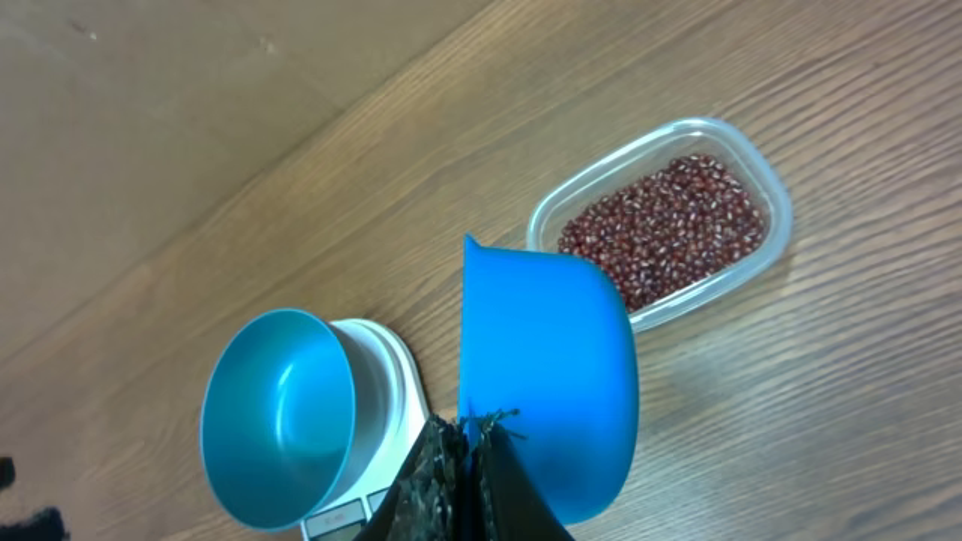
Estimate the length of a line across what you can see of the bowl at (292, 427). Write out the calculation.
Actual size ≈ 16.9 cm
Opposite edges: (221, 504), (346, 337)
Size in pixels = √((346 - 221)² + (504 - 337)²) = 209 px
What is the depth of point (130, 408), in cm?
62.3
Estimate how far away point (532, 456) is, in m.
0.102
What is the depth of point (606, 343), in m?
0.110
